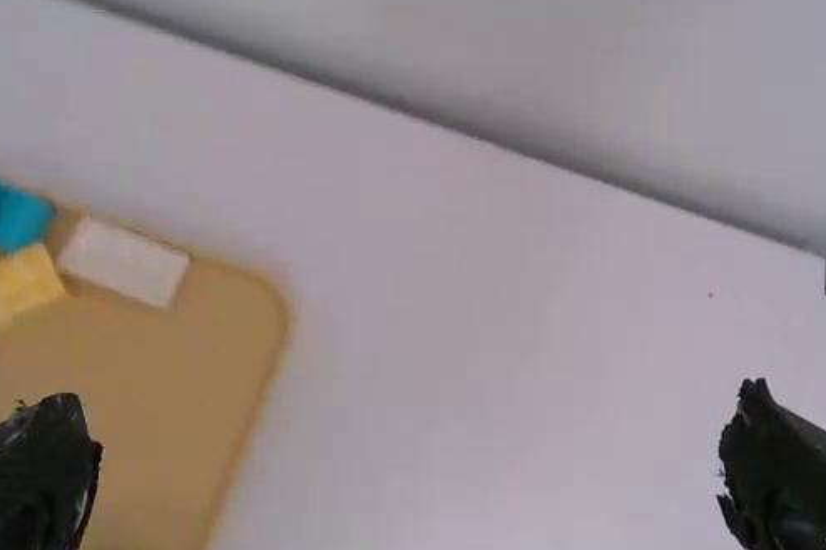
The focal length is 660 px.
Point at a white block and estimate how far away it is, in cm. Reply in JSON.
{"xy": [122, 261], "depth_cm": 36.1}
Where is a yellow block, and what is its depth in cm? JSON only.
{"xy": [15, 286], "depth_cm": 34.0}
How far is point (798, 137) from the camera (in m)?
0.377
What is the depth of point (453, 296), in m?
0.395
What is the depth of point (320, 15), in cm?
40.4
